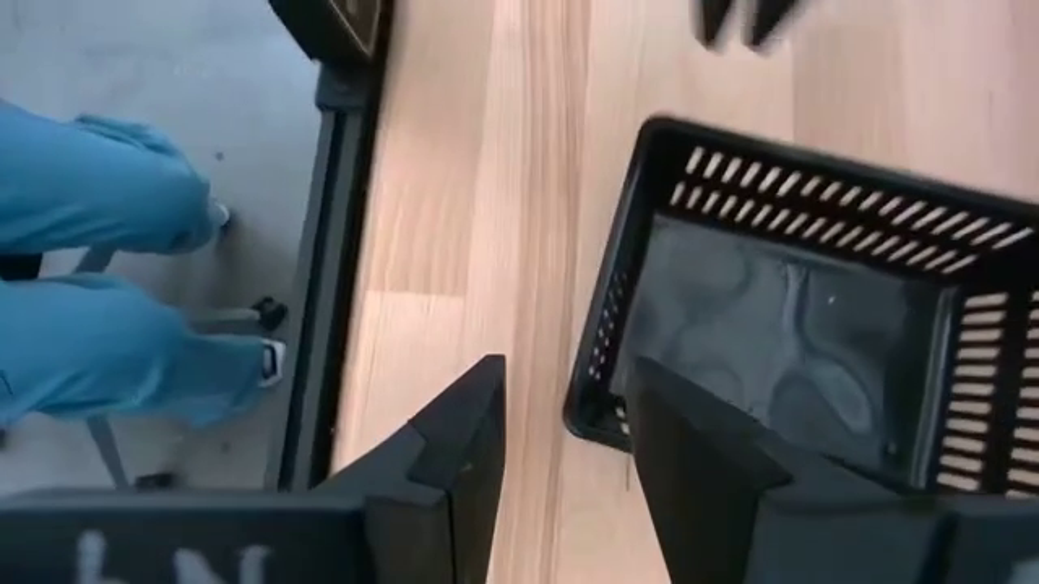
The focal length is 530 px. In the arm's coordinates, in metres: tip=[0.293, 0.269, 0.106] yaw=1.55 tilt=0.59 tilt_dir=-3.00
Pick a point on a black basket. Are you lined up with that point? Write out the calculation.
Black basket: pixel (935, 236)
Where the gripper would land: (574, 397)
Gap right in the image ~ 0.134 m
Gap up in the image ~ 0.056 m
Image right, in the arm's axes = (cos(yaw), sin(yaw)) = (cos(1.55), sin(1.55)) = (0.021, 1.000)
Image up, in the arm's axes = (-sin(yaw), cos(yaw)) = (-1.000, 0.021)
Move = gap right * image right + gap up * image up = 0.134 * (0.021, 1.000) + 0.056 * (-1.000, 0.021) = (-0.053, 0.135) m
Goal = tip + move = (0.293, 0.269) + (-0.053, 0.135) = (0.240, 0.404) m
Distance to move = sqrt((-0.053)**2 + 0.135**2) = 0.145 m
Lined up (within 0.02 m)? 0.145 >= 0.02, so no
